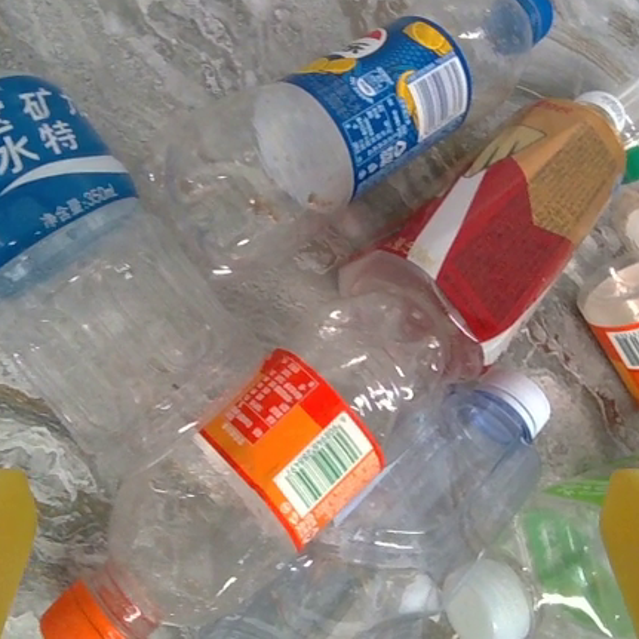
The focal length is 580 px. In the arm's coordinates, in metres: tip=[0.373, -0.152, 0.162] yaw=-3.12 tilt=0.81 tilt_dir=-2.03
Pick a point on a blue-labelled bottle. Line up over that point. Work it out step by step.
Blue-labelled bottle: pixel (22, 205)
Spot straight below the gripper: (174, 468)
Error right in the picture ≈ -0.051 m
Error up in the picture ≈ 0.072 m
Picture right, in the arm's axes = (cos(yaw), sin(yaw)) = (cos(-3.12), sin(-3.12)) = (-1.000, -0.022)
Picture up, in the arm's axes = (-sin(yaw), cos(yaw)) = (0.022, -1.000)
Move = error right * picture right + error up * picture up = -0.051 * (-1.000, -0.022) + 0.072 * (0.022, -1.000) = (0.053, -0.071) m
Goal = tip + move = (0.373, -0.152) + (0.053, -0.071) = (0.426, -0.223) m
Length of the move = sqrt(0.053^2 + (-0.071)^2) = 0.089 m
Already lined up (within 0.02 m)? 0.089 >= 0.02, so no
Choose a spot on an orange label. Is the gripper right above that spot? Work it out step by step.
Orange label: pixel (289, 435)
Spot straight below the gripper: (174, 468)
Error right in the picture ≈ 0.033 m
Error up in the picture ≈ 0.010 m
Picture right, in the arm's axes = (cos(yaw), sin(yaw)) = (cos(-3.12), sin(-3.12)) = (-1.000, -0.022)
Picture up, in the arm's axes = (-sin(yaw), cos(yaw)) = (0.022, -1.000)
Move = error right * picture right + error up * picture up = 0.033 * (-1.000, -0.022) + 0.010 * (0.022, -1.000) = (-0.033, -0.011) m
Goal = tip + move = (0.373, -0.152) + (-0.033, -0.011) = (0.340, -0.163) m
Length of the move = sqrt((-0.033)^2 + (-0.011)^2) = 0.035 m
Lined up (within 0.02 m)? 0.035 >= 0.02, so no
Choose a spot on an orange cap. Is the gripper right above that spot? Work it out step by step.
Orange cap: pixel (74, 617)
Spot straight below the gripper: (174, 468)
Error right in the picture ≈ -0.026 m
Error up in the picture ≈ -0.041 m
Picture right, in the arm's axes = (cos(yaw), sin(yaw)) = (cos(-3.12), sin(-3.12)) = (-1.000, -0.022)
Picture up, in the arm's axes = (-sin(yaw), cos(yaw)) = (0.022, -1.000)
Move = error right * picture right + error up * picture up = -0.026 * (-1.000, -0.022) + (-0.041) * (0.022, -1.000) = (0.025, 0.042) m
Goal = tip + move = (0.373, -0.152) + (0.025, 0.042) = (0.398, -0.110) m
Length of the move = sqrt(0.025^2 + 0.042^2) = 0.049 m
Lined up (within 0.02 m)? 0.049 >= 0.02, so no
